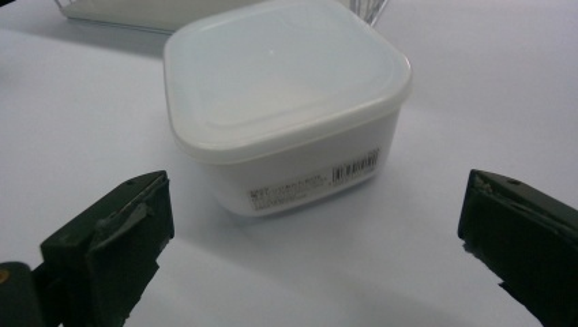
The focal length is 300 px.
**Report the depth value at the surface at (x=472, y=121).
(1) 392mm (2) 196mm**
(2)

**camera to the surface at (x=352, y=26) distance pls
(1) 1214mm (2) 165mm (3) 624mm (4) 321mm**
(2)

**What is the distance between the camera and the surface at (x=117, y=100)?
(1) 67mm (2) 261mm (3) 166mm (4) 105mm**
(2)

